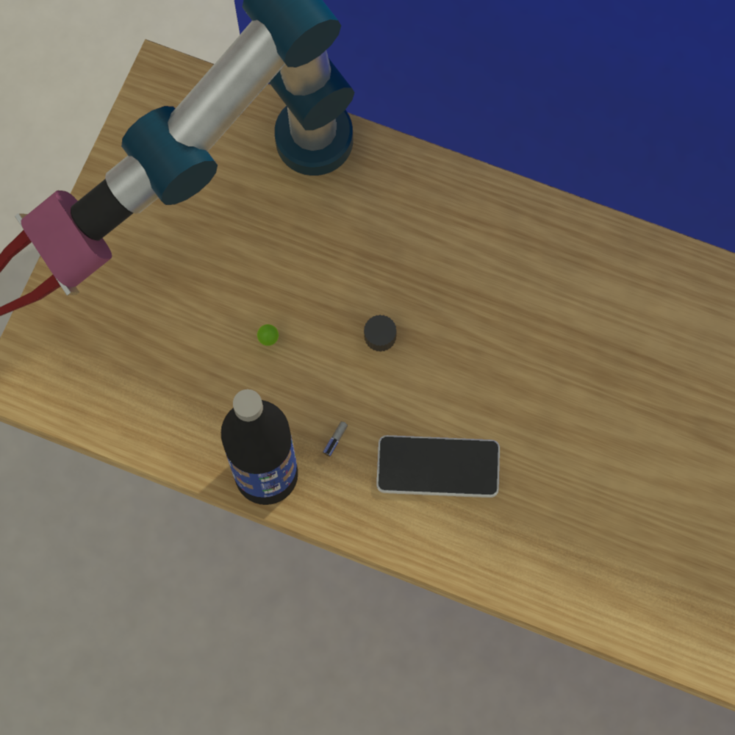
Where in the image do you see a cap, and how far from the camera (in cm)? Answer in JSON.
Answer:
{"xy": [380, 333], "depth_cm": 224.0}

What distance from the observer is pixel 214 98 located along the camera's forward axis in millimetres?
2012

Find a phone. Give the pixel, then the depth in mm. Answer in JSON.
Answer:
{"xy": [438, 466], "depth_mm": 2205}

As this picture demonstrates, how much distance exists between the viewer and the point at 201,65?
2.376 m

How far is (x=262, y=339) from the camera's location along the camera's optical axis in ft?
7.355

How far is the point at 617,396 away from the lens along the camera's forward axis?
223.7 centimetres

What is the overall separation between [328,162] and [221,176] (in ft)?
0.456

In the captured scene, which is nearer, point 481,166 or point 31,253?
point 481,166

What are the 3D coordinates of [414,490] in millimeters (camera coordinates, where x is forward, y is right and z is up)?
(2197, 55, -146)

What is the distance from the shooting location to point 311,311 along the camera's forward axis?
227.4cm

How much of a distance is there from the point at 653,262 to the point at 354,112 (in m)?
0.831

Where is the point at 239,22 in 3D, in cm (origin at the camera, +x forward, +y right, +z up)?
(283.2, -19.5, 52.7)

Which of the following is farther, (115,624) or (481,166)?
(115,624)

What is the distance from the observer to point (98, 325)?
227.3cm

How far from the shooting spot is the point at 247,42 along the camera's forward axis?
2000 millimetres

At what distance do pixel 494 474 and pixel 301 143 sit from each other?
1.551 feet

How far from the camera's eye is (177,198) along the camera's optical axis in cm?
206.5

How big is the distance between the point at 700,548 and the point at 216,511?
118.3cm

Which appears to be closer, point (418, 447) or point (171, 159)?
point (171, 159)
